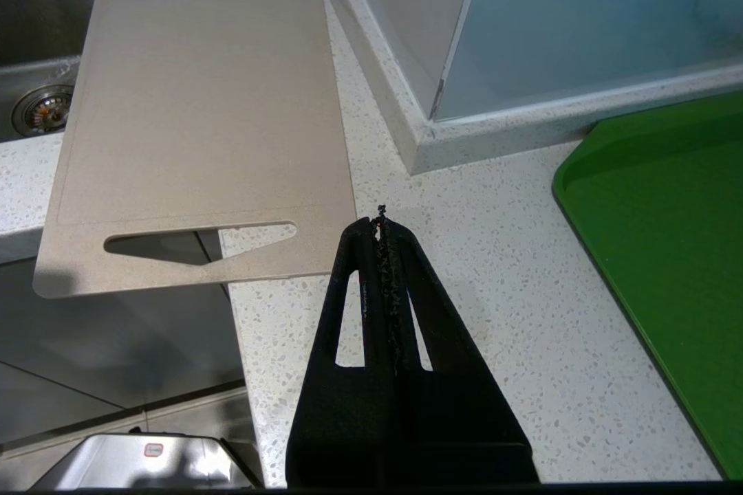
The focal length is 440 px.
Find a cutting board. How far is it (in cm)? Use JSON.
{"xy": [203, 150], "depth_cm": 39.1}
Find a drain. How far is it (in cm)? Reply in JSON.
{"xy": [40, 112], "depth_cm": 69.4}
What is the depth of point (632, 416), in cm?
28.9
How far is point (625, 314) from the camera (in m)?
0.325
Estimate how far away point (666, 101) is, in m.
0.393
